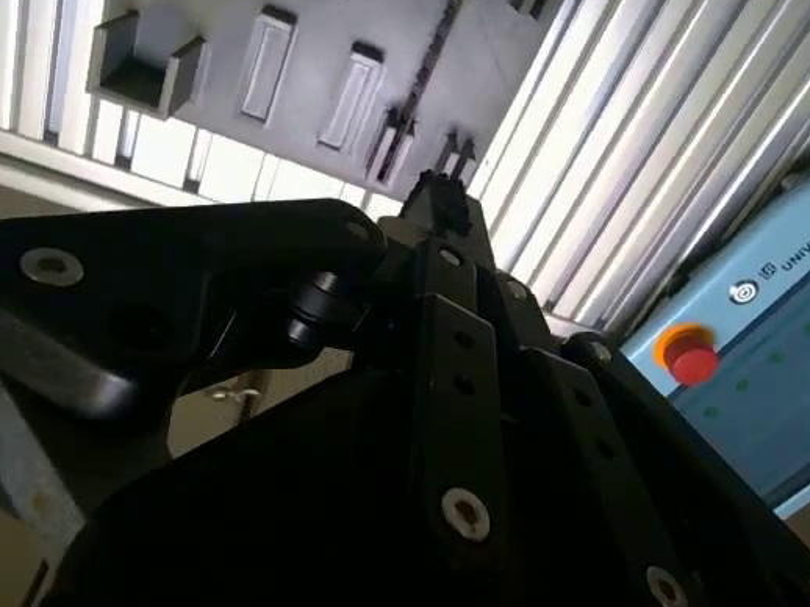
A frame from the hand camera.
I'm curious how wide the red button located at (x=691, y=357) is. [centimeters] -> 2.7 cm
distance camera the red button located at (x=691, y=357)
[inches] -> 14.2 in
